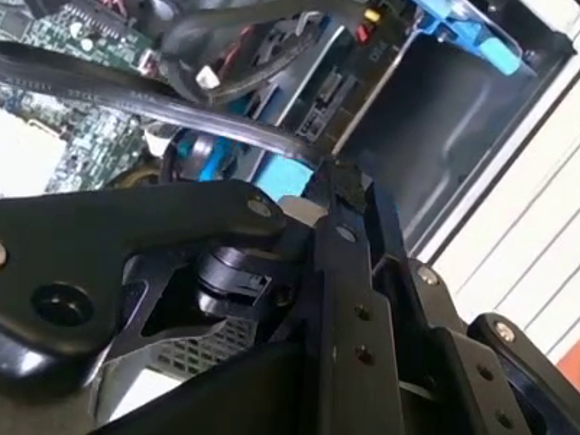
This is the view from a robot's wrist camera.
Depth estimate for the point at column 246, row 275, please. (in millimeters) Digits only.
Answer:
107
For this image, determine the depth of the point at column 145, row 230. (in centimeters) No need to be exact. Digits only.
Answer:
9
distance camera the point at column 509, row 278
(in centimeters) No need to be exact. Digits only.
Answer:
43
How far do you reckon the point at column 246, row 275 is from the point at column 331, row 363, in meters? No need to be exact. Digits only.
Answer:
0.03
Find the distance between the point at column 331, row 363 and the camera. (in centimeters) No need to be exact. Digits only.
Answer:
8
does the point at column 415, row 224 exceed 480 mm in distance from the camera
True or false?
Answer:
false
